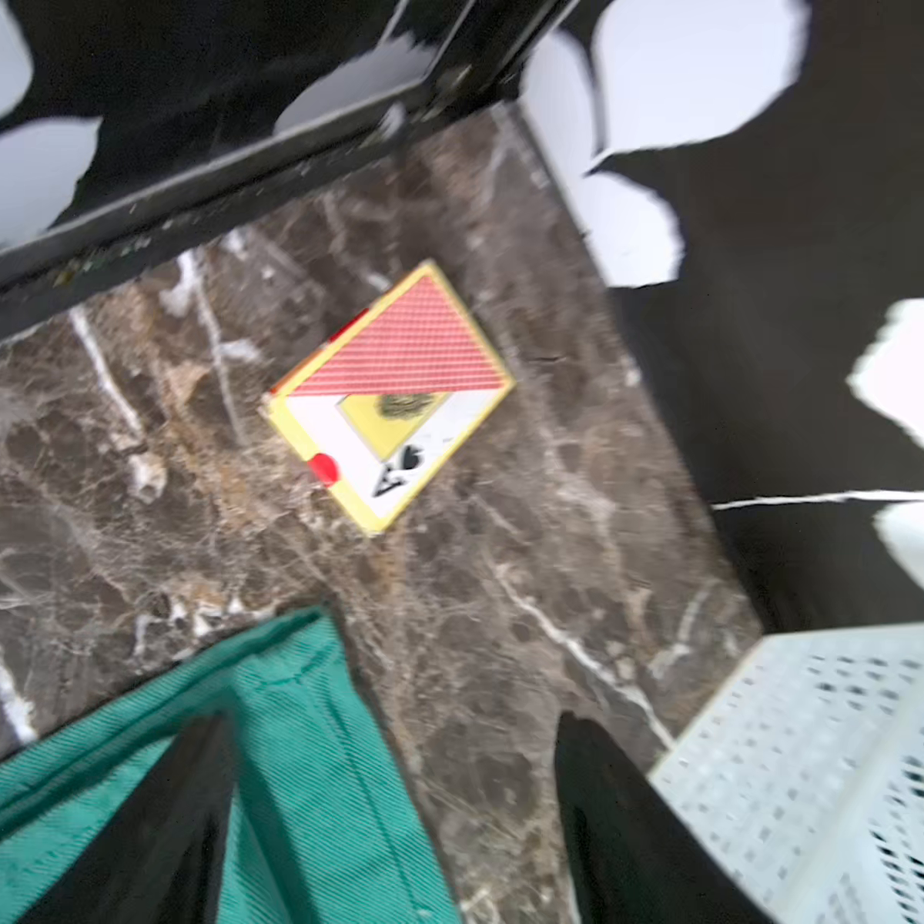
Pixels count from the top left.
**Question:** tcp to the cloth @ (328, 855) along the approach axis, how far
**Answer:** Around 52 millimeters forward.

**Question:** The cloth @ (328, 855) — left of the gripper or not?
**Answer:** yes

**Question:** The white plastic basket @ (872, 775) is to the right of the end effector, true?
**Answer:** yes

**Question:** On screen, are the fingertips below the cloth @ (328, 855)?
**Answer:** No.

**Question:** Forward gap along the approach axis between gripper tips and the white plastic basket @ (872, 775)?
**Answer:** Something like 53 millimeters.

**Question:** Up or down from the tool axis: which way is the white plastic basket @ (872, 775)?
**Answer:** The gripper should go down.

